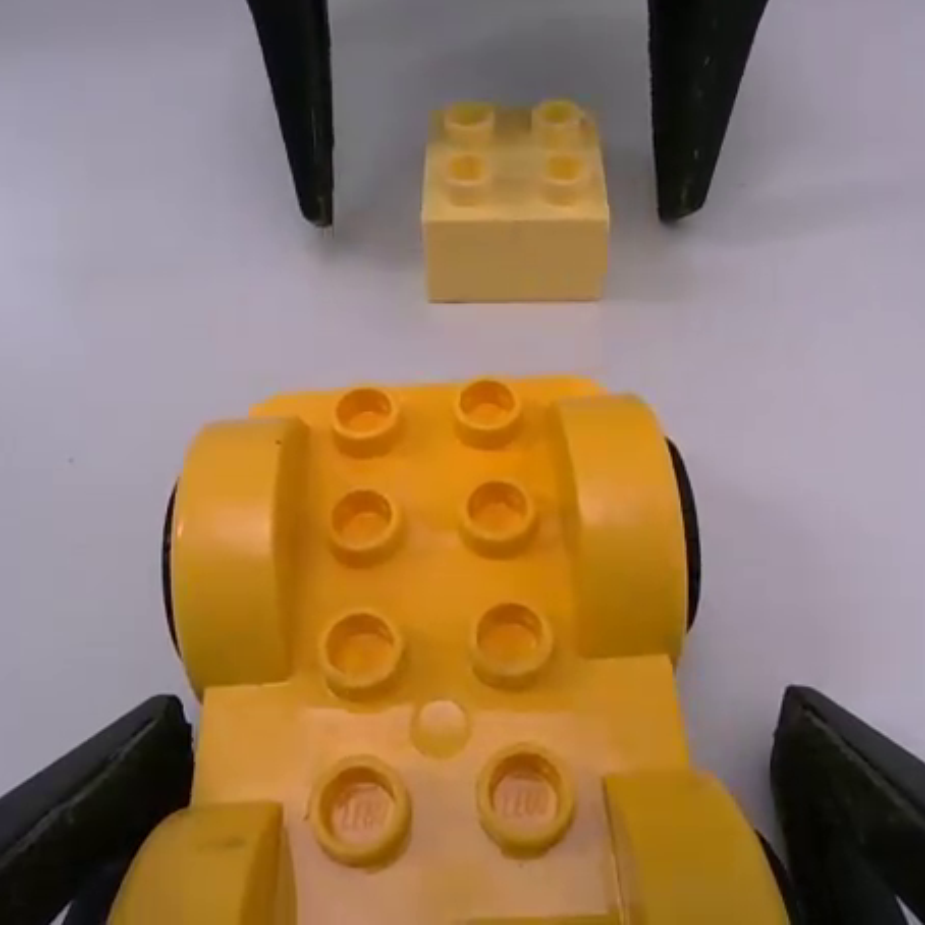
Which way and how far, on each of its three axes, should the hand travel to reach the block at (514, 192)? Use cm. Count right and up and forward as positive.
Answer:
0.5, 5.2, 7.3
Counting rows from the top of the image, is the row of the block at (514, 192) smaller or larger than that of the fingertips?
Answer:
smaller
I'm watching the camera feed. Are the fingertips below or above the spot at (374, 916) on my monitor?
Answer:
above
